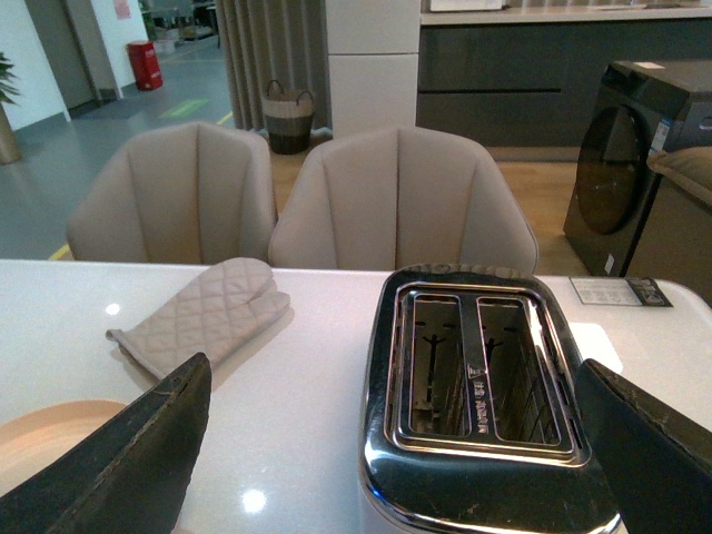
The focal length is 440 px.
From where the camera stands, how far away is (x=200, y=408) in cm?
9.3

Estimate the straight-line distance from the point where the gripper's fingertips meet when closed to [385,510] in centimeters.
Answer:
17.1

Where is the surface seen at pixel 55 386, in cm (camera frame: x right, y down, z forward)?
(-38.1, 14.6, 55.6)

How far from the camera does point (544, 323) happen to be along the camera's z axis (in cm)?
35.7

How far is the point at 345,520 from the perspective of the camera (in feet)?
1.356

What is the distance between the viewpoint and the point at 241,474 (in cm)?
45.3

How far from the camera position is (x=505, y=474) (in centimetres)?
24.4

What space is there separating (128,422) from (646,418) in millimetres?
90

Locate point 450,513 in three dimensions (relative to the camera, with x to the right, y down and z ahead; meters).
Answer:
(0.049, 0.125, 0.228)

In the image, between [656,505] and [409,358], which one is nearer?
[656,505]

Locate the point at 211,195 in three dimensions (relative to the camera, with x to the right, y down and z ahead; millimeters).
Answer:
(-312, -166, 959)

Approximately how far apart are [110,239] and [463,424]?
2.987ft

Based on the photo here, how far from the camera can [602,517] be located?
8.85 inches

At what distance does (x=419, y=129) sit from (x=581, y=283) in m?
0.421

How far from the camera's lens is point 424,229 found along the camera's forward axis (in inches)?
35.61

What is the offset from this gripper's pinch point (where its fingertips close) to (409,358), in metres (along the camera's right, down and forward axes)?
(0.032, 0.042, 0.226)

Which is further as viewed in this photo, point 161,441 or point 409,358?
point 409,358

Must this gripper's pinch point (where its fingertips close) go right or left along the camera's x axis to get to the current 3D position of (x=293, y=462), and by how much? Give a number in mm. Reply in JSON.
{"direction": "left", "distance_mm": 74}

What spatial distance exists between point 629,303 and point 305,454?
0.541 metres

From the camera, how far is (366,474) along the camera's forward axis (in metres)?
0.248

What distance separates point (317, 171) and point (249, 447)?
0.540 m

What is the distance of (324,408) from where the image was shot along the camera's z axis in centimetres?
52.4

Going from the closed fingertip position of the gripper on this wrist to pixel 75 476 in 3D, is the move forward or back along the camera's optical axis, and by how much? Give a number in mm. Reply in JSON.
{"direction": "back", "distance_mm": 37}

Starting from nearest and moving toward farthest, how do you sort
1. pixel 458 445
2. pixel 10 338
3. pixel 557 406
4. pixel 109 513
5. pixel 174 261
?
pixel 109 513 → pixel 458 445 → pixel 557 406 → pixel 10 338 → pixel 174 261

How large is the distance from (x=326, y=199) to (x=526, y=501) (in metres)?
0.704

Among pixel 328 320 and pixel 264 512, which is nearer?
pixel 264 512

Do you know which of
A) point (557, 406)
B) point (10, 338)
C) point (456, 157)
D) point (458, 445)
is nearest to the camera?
point (458, 445)
